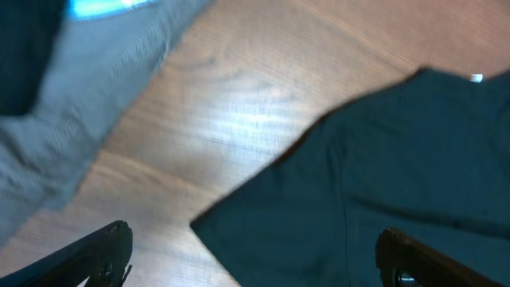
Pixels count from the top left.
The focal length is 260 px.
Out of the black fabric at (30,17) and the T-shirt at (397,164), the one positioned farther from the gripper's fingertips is the T-shirt.
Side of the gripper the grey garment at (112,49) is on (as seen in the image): left
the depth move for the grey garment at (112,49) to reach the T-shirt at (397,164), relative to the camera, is farther
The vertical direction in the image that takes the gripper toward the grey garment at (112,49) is up.
